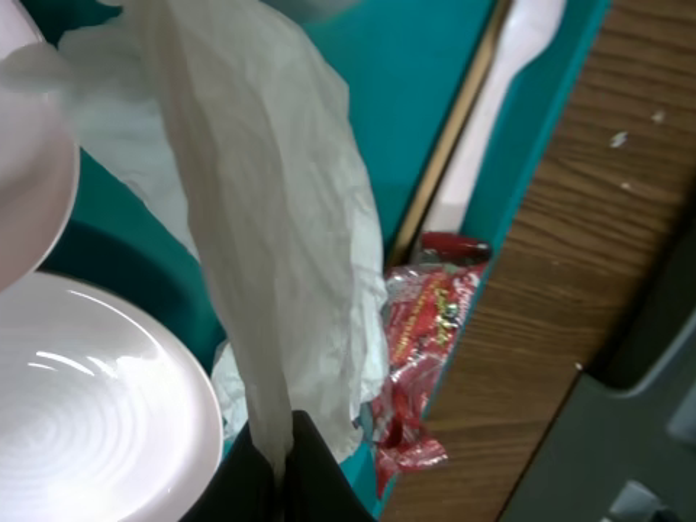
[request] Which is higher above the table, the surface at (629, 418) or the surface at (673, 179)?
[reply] The surface at (629, 418).
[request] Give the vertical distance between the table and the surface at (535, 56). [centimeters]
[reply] 1.6 cm.
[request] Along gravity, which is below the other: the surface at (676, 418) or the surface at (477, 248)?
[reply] The surface at (477, 248).
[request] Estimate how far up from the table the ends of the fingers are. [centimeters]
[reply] 12.9 cm.
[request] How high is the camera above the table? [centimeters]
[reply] 20.1 cm.
